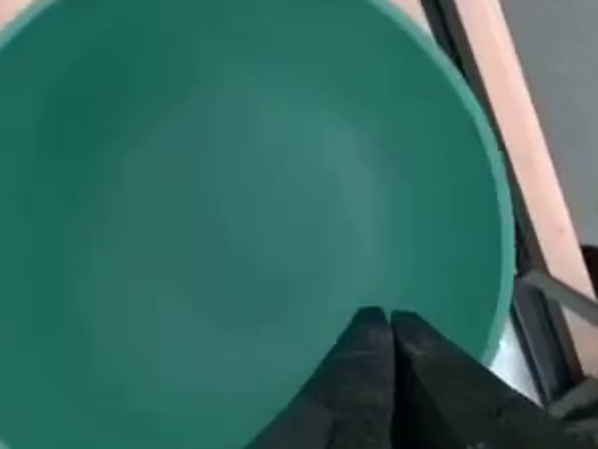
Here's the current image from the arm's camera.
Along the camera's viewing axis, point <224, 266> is 221 millimetres out.
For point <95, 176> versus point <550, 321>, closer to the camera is point <95, 176>.
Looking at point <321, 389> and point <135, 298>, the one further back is point <135, 298>.
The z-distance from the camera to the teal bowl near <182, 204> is 217 millimetres.
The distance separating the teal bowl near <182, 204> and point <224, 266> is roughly 25 millimetres.
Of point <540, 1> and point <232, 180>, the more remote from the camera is point <540, 1>.
